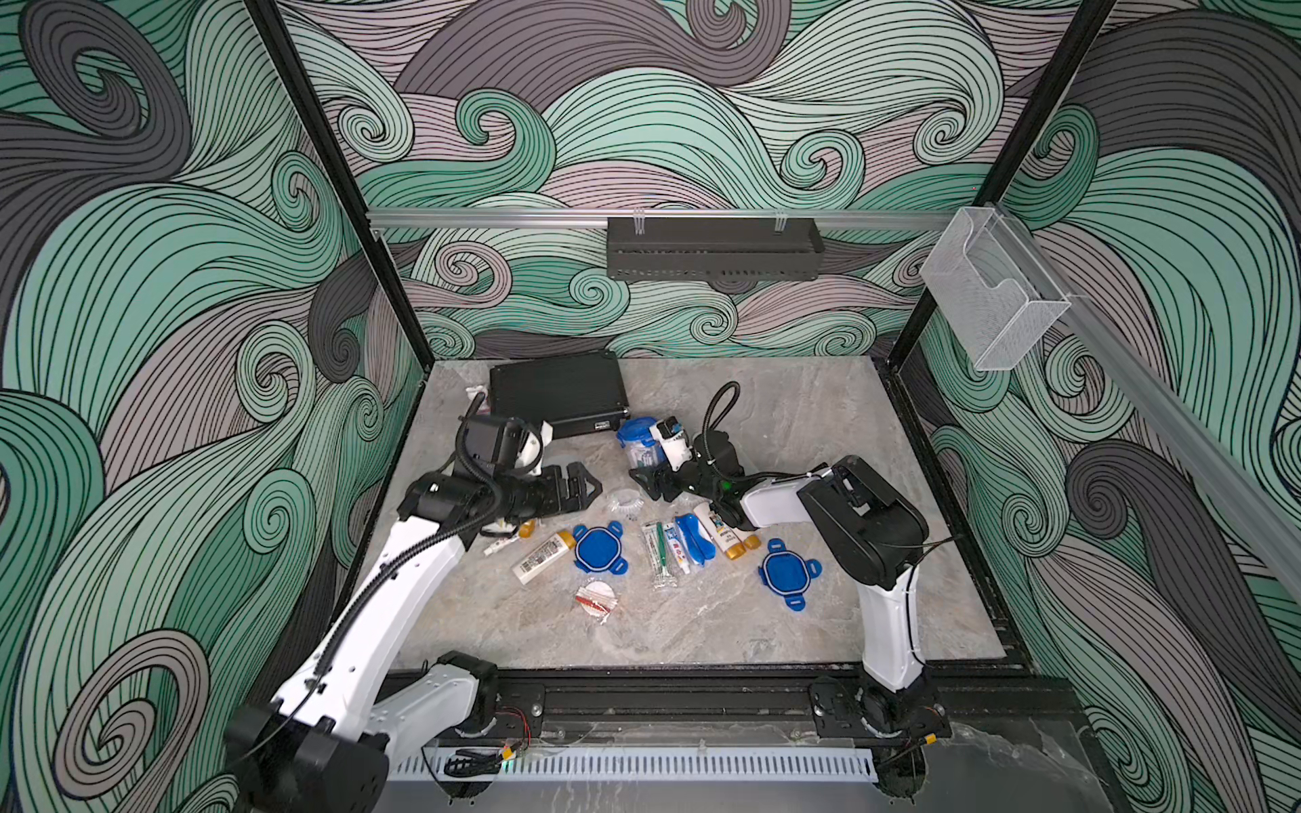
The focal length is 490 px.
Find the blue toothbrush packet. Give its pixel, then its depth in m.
(698, 546), 0.921 m
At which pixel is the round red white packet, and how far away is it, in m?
(597, 598), 0.859 m
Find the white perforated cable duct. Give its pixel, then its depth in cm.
(797, 761), 71.4 cm
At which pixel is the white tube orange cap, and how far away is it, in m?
(564, 541), 0.910 m
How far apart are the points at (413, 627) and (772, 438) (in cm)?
81.2
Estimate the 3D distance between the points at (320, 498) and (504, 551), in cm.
33.5
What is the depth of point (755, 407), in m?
1.145
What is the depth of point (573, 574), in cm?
88.8
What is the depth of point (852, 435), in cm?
109.0
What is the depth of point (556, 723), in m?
0.741
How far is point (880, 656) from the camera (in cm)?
62.7
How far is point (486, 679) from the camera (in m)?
0.655
